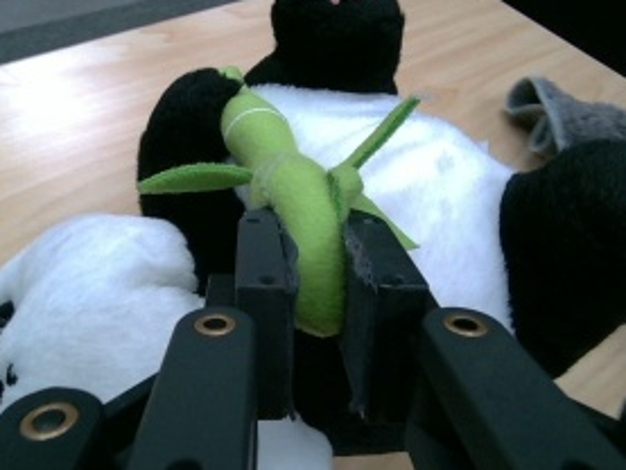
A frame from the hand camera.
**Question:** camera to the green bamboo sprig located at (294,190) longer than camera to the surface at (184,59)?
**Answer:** no

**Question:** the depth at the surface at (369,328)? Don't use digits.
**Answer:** eight centimetres

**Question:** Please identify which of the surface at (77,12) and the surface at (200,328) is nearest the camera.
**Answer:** the surface at (200,328)

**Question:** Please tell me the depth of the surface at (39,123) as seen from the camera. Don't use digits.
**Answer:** thirty centimetres

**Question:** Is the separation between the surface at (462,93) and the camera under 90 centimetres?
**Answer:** yes

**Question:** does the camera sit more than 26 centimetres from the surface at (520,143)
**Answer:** yes

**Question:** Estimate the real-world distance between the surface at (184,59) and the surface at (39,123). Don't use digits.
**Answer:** twelve centimetres

